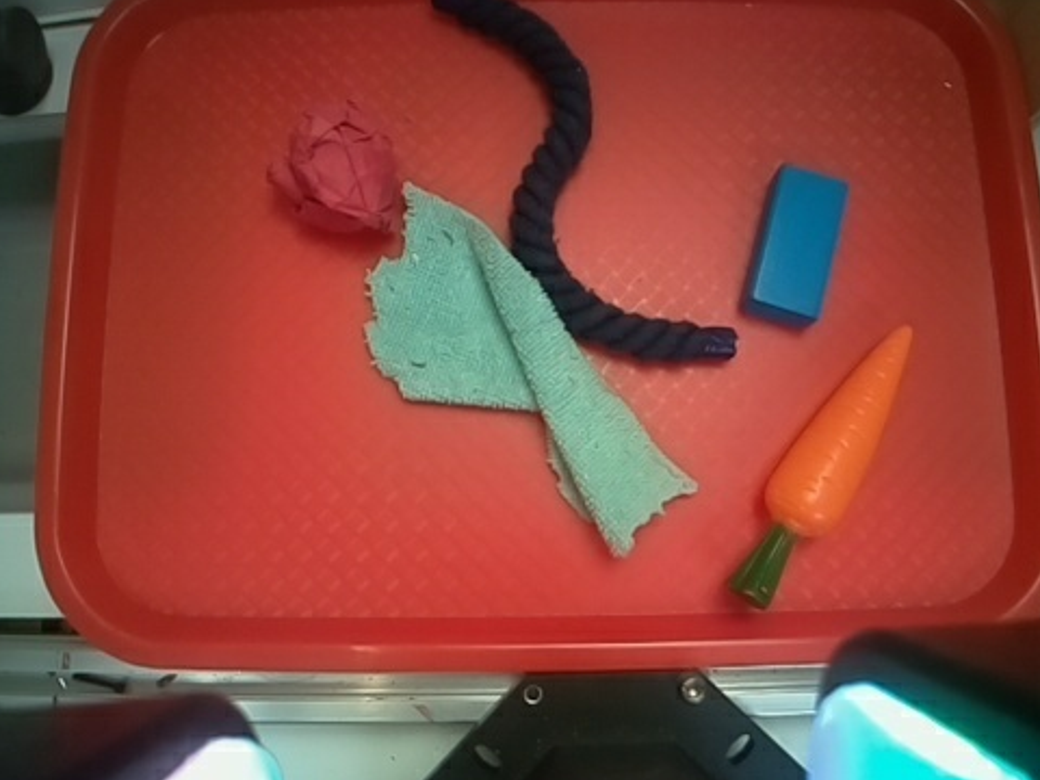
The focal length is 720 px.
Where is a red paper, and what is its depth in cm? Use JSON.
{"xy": [339, 165], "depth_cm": 26.1}
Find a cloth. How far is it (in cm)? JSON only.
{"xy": [516, 367], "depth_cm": 27.8}
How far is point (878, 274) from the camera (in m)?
0.291
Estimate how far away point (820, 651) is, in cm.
26.6
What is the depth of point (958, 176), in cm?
29.6
